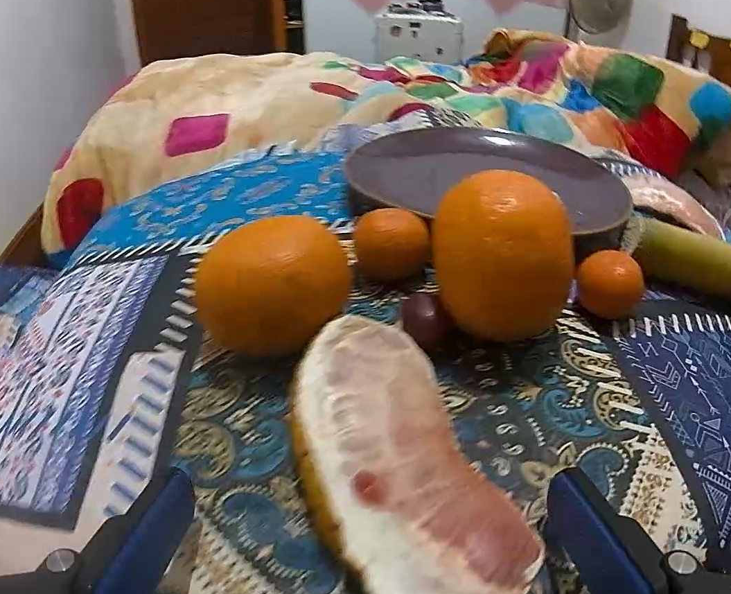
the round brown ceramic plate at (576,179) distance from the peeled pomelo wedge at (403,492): 276 mm
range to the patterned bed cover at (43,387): 153 mm
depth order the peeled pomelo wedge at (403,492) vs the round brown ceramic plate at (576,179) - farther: the round brown ceramic plate
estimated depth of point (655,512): 99 mm
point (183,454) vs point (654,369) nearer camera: point (183,454)
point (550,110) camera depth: 623 mm
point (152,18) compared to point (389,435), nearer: point (389,435)
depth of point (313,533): 107 mm
